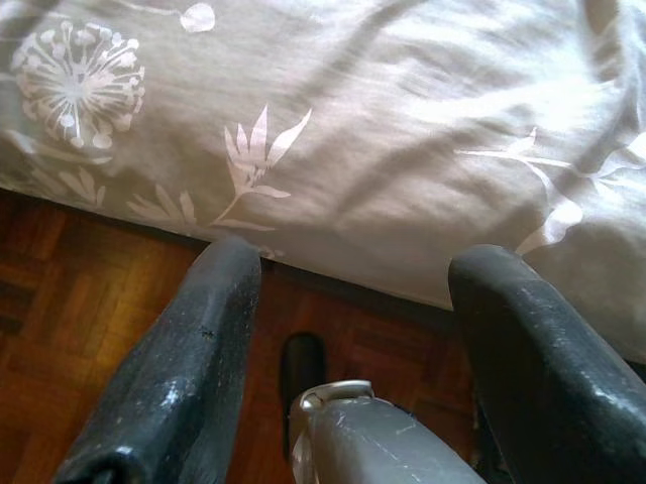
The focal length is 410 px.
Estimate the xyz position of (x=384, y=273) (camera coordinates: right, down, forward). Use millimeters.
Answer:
(47, 27, 323)

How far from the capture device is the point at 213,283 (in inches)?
2.90

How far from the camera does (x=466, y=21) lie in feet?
0.881

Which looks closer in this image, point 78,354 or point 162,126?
point 162,126

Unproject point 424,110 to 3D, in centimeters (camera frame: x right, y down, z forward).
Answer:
(6.4, -8.2, 25.8)

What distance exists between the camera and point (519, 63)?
0.871 ft

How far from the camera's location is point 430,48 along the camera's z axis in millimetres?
265

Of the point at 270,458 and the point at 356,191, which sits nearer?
the point at 356,191

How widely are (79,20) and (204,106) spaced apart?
0.101 metres

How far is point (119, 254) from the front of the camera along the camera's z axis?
2.210ft

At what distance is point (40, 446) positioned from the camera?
0.634 meters

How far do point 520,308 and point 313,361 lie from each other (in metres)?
0.605

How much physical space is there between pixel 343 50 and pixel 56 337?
2.157 feet

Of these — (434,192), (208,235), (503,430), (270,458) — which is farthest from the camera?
(270,458)

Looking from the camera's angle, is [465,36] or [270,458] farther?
[270,458]

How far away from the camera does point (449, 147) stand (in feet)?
0.836

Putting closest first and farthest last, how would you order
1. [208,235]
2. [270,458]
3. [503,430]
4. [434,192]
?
[503,430] < [434,192] < [208,235] < [270,458]

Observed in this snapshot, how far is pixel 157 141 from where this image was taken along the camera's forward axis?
26.7 centimetres

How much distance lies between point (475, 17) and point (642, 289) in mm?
214

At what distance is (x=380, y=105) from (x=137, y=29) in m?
0.164

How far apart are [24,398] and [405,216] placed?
0.701 m

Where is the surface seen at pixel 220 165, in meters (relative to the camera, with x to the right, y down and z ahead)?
(-0.067, -0.048, 0.266)

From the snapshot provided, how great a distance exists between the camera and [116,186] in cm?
29.5
